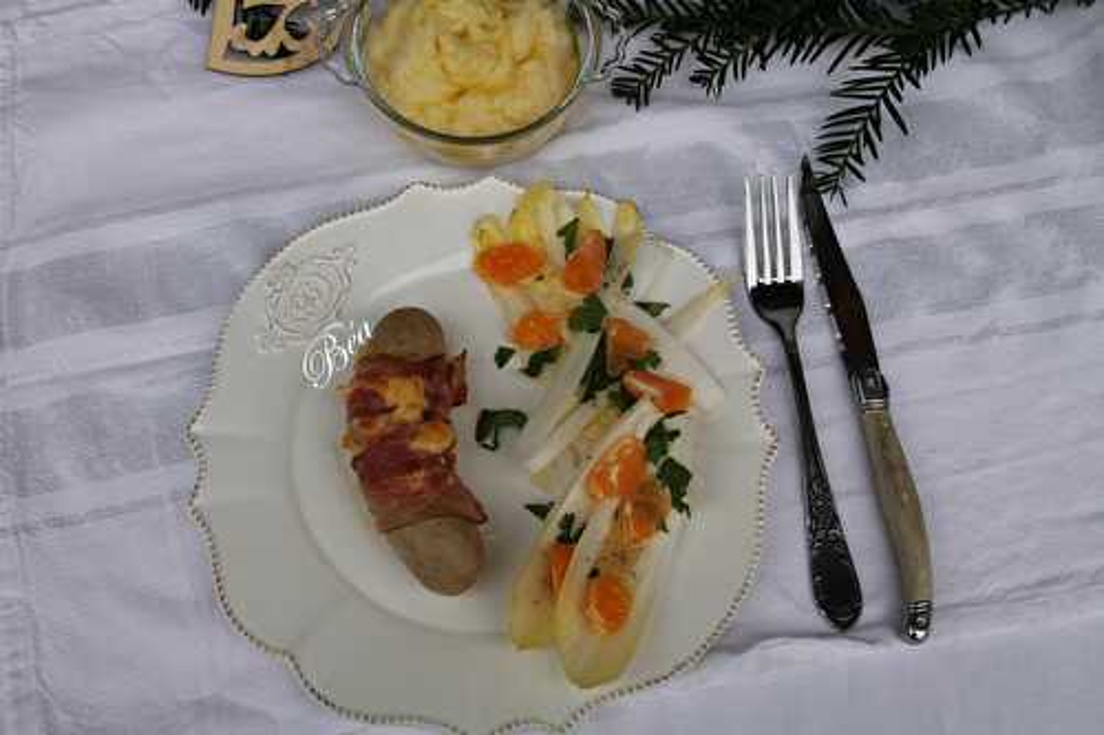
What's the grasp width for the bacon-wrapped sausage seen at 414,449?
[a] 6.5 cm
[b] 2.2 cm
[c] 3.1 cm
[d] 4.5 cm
d
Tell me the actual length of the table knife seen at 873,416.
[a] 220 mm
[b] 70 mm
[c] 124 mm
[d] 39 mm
a
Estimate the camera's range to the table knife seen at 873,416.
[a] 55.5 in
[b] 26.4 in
b
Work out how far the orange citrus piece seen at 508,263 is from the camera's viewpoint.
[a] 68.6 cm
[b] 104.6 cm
a
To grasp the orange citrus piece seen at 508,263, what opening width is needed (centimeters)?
1.9 cm
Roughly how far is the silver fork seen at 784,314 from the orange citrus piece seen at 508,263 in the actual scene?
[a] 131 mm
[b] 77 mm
a
